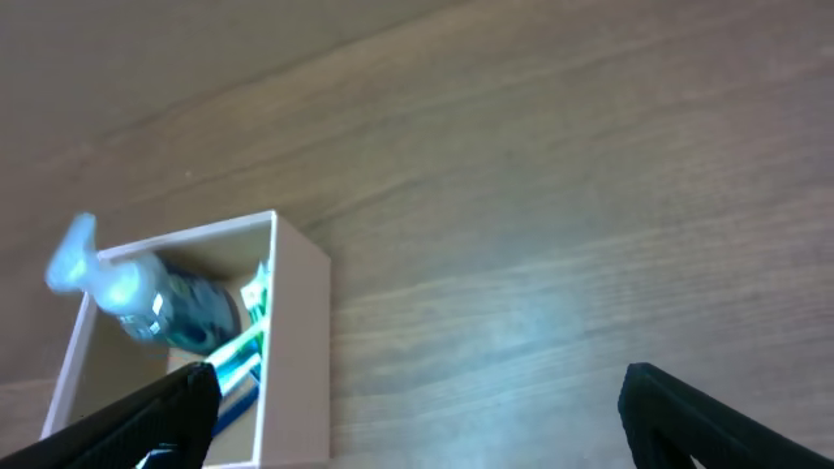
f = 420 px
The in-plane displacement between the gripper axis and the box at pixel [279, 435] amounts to nine centimetres left and seventeen centimetres down.
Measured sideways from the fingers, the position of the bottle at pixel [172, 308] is twenty centimetres left.
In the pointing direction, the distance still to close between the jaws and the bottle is twenty-one centimetres.
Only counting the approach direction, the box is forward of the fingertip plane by thirteen centimetres.
